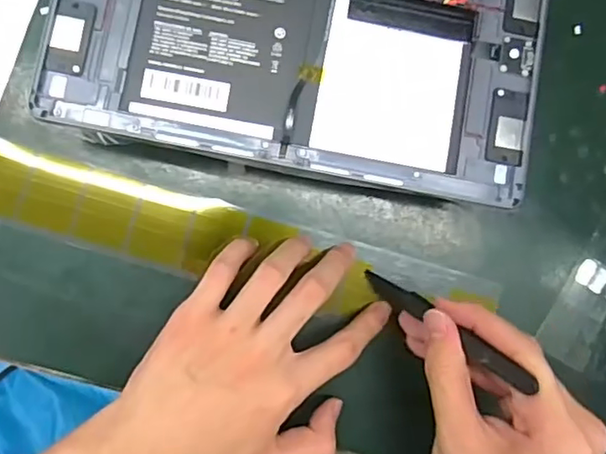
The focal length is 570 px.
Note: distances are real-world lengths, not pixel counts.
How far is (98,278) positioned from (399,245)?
0.592 ft

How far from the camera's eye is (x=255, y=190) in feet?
1.117

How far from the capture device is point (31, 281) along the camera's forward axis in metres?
0.325

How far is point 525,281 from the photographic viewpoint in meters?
0.364

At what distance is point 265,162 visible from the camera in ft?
0.946

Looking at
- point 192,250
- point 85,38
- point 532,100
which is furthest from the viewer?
point 192,250

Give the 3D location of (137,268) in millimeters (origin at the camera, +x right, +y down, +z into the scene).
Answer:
(-98, 23, 334)

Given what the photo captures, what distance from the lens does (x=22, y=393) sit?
0.464m

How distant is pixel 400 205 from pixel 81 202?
19.0 centimetres

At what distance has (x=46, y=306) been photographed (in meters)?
0.328

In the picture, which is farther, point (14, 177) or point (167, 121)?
point (14, 177)

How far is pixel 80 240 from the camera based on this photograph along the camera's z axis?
0.325 m

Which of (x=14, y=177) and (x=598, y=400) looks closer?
(x=14, y=177)

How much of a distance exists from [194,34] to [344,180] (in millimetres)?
108

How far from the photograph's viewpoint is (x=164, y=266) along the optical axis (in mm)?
336

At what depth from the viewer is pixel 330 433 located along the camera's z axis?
326 mm

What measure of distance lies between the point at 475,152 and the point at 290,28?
0.119m

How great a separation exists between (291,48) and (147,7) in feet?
0.250

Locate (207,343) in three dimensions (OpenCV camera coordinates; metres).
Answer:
(-0.049, 0.058, 0.295)

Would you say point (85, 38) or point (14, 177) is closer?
point (85, 38)

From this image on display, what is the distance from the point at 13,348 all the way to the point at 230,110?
7.39 inches

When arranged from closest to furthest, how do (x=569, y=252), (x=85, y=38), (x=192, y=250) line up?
(x=85, y=38)
(x=192, y=250)
(x=569, y=252)

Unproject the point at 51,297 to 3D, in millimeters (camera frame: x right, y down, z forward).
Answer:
(-146, 40, 328)
